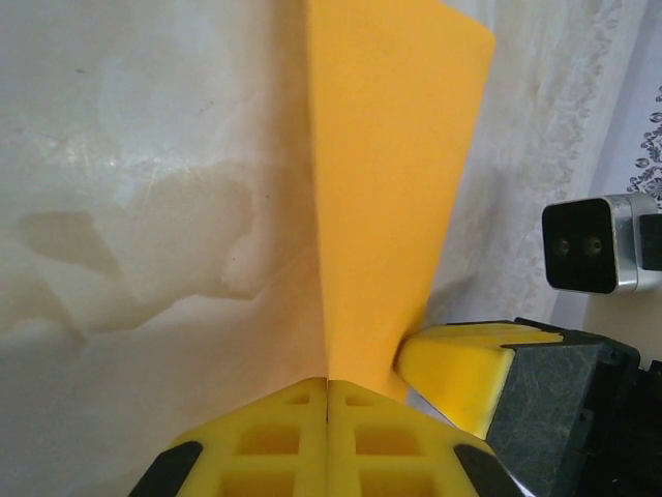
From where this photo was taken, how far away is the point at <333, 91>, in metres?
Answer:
It's roughly 0.091 m from the lens.
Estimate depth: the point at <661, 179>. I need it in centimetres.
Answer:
Approximately 52.5 cm.
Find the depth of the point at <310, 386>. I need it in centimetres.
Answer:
The depth is 8.6 cm.
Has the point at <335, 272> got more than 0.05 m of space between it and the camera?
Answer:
yes
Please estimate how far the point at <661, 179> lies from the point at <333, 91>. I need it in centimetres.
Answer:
Just about 61.9 cm.
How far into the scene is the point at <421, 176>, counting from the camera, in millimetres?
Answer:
About 134 mm from the camera.
